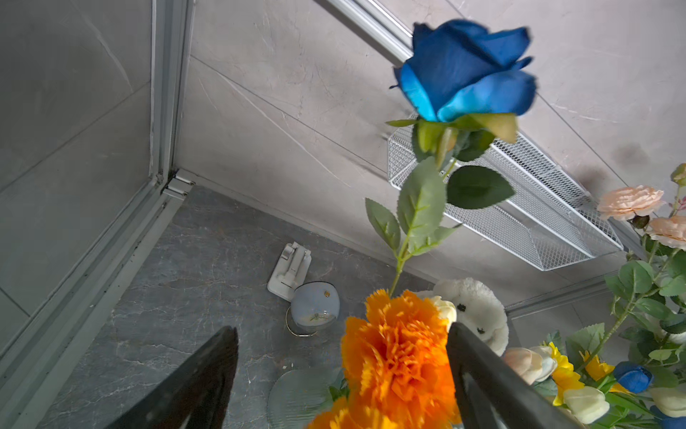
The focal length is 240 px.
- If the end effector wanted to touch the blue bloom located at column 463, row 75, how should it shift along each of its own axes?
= Right 5.9 centimeters, then up 8.8 centimeters, then forward 7.0 centimeters.
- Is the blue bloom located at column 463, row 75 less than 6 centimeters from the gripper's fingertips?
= No.
